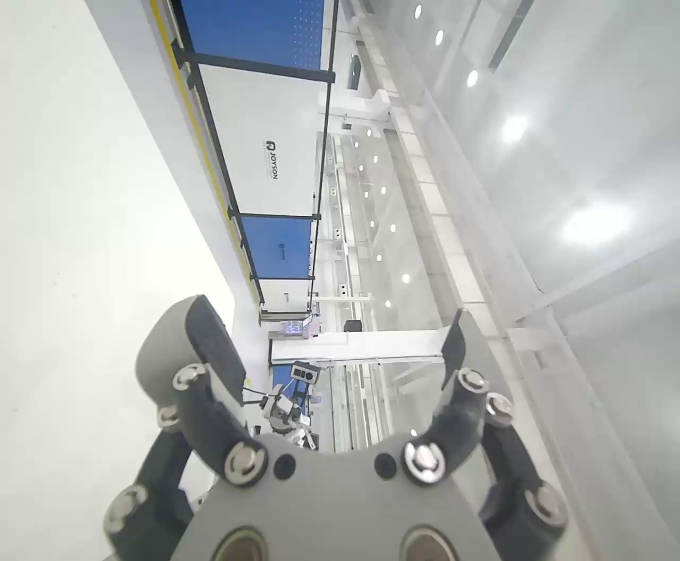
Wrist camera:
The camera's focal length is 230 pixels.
Estimate depth: pixel (x=577, y=526). Tell me briefly.
Around 2.67 metres.

Can you tell how much farther the camera is from pixel (x=333, y=181) than from pixel (x=109, y=335)? Tell me briefly.
5.85 metres.

farther from camera: pixel (x=268, y=32) or pixel (x=385, y=266)? Answer in a sentence.
Pixel (x=385, y=266) is the more distant one.

